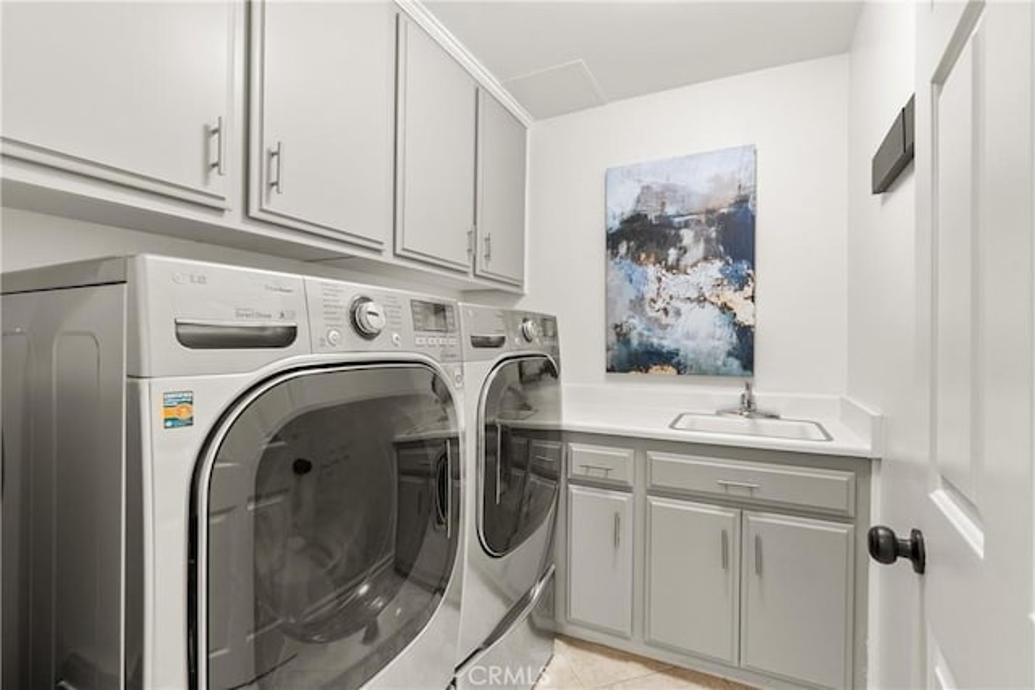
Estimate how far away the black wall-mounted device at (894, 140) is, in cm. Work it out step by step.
Opposite edges: (912, 96), (873, 194)
Real size ≈ 27.2 cm
Size in pixels = √((912 − 873)² + (194 − 96)²) = 105 px
Focal length ≈ 490 px
Depth = focal length × real size ÷ size in pixels = 490 × 27.2 ÷ 105 = 126.9 cm
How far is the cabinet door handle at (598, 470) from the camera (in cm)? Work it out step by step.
Opposite edges: (579, 465), (612, 470)
Real size ≈ 13.1 cm
Size in pixels = √((612 − 579)² + (470 − 465)²) = 33 px
Depth = focal length × real size ÷ size in pixels = 490 × 13.1 ÷ 33 = 194.5 cm
